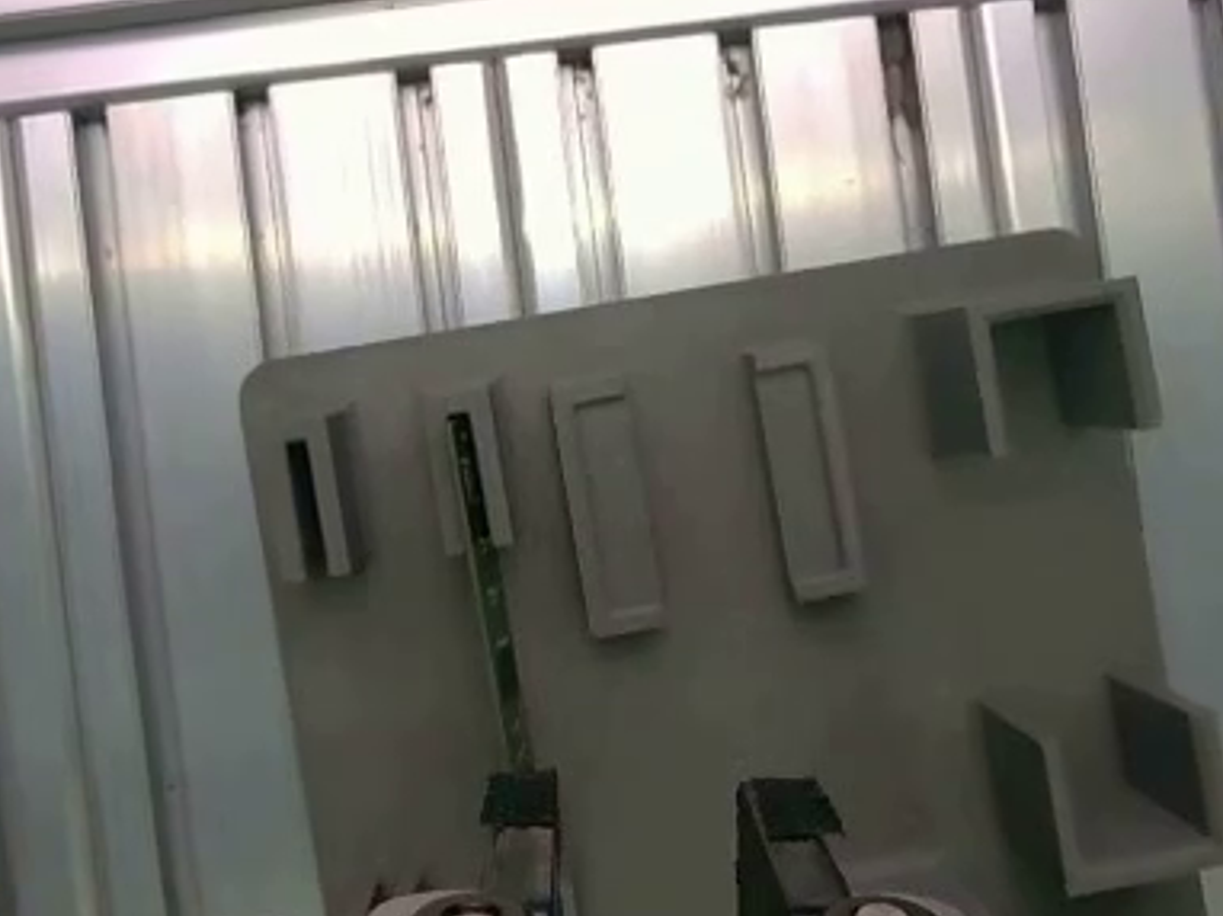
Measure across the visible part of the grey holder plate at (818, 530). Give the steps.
Real size ≈ 20.4 cm
Edges: (303, 757), (1149, 614)
Apparent size = sqrt((1149 - 303)^2 + (757 - 614)^2) = 858 px
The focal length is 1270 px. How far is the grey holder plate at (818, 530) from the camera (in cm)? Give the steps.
Distance = focal length * real size / apparent size = 1270 * 20.4 / 858 = 30.2 cm
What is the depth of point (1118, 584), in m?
0.303
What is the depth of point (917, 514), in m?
0.302
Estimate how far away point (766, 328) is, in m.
0.302
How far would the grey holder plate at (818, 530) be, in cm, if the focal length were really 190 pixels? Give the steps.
Distance = focal length * real size / apparent size = 190 * 20.4 / 858 = 4.5 cm
